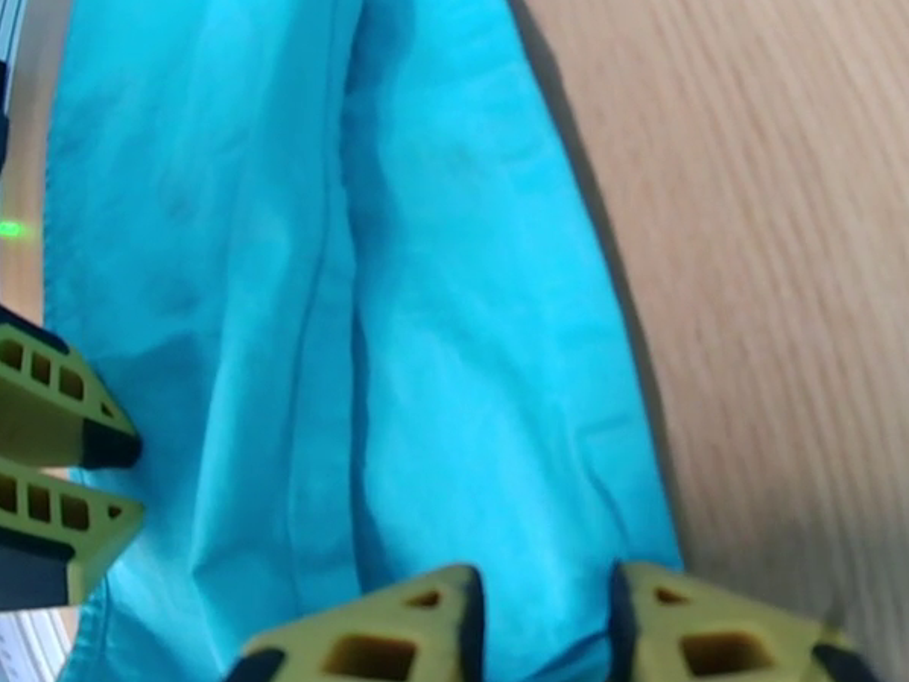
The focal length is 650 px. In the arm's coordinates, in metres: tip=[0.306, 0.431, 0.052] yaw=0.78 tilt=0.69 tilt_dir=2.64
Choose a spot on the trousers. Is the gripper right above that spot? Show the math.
Trousers: at (304, 251)
Going straight down, the gripper lands at: (601, 539)
Gap right in the image ≈ -0.063 m
Gap up in the image ≈ 0.060 m
Image right, in the arm's axes = (cos(yaw), sin(yaw)) = (cos(0.78), sin(0.78)) = (0.711, 0.703)
Image up, in the arm's axes = (-sin(yaw), cos(yaw)) = (-0.703, 0.711)
Move = gap right × image right + gap up × image up = -0.063 × (0.711, 0.703) + 0.060 × (-0.703, 0.711) = (-0.087, -0.002) m
New position = tip + move = (0.306, 0.431) + (-0.087, -0.002) = (0.219, 0.429) m
Length of the move = √((-0.087)² + (-0.002)²) = 0.087 m
Lined up (within 0.02 m)? 0.087 ≥ 0.02, so no
